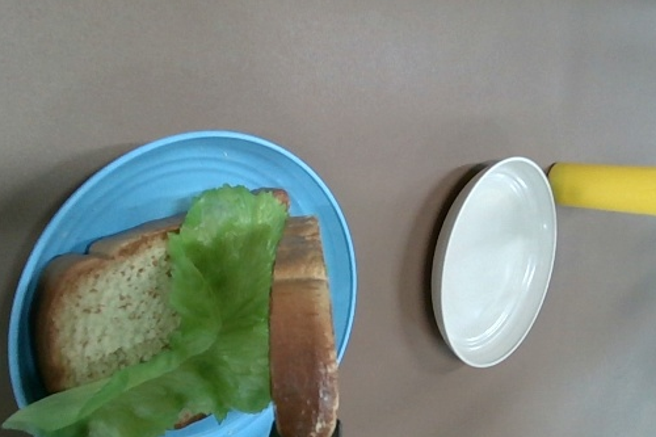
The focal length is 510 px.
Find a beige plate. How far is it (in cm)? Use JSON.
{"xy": [493, 263], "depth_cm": 51.3}
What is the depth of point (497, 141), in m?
0.489
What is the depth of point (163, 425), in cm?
25.4
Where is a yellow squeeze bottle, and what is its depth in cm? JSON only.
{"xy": [622, 189], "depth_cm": 51.8}
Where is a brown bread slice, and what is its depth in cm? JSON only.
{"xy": [99, 316], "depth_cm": 23.7}
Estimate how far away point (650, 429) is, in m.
1.120
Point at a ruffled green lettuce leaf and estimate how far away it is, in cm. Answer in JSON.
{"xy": [222, 291], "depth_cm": 25.2}
